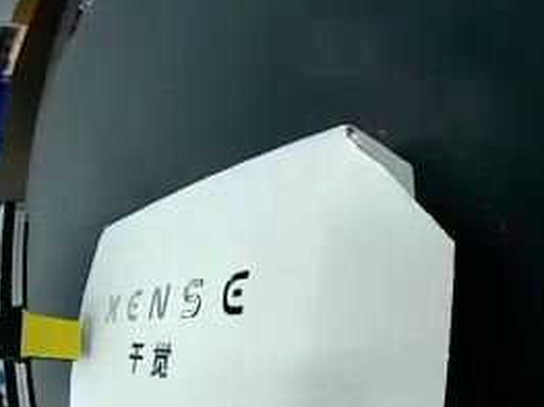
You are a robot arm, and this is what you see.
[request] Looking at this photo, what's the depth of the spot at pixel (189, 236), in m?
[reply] 0.187m
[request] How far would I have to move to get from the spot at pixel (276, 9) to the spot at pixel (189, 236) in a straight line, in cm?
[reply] 15.3cm
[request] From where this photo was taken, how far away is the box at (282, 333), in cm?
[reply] 12.4cm
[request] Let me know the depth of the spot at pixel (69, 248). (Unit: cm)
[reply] 48.1cm
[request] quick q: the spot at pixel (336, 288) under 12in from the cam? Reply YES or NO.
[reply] YES
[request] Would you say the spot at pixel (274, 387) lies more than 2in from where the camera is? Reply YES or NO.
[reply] YES
